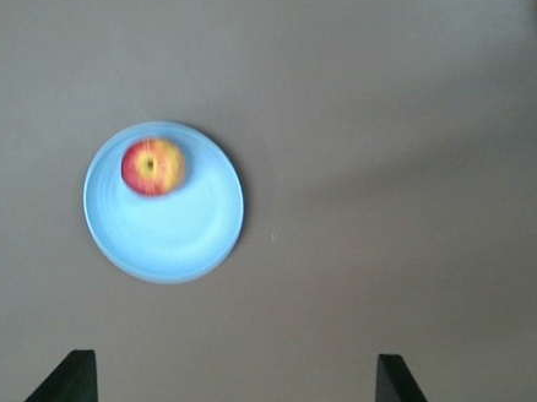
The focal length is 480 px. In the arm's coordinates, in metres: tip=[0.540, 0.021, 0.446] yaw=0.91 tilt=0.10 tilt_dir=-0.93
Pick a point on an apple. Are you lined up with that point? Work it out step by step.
Apple: at (153, 163)
Spot straight below the gripper: (268, 187)
Gap right in the picture: about -0.128 m
Gap up in the picture: about 0.038 m
Picture right, in the arm's axes = (cos(yaw), sin(yaw)) = (cos(0.91), sin(0.91)) = (0.614, 0.790)
Picture up, in the arm's axes = (-sin(yaw), cos(yaw)) = (-0.790, 0.614)
Move = gap right * picture right + gap up * picture up = -0.128 * (0.614, 0.790) + 0.038 * (-0.790, 0.614) = (-0.109, -0.078) m
Goal = tip + move = (0.540, 0.021) + (-0.109, -0.078) = (0.431, -0.057) m
Length of the move = sqrt((-0.109)^2 + (-0.078)^2) = 0.134 m
Lined up (within 0.02 m)? 0.134 >= 0.02, so no
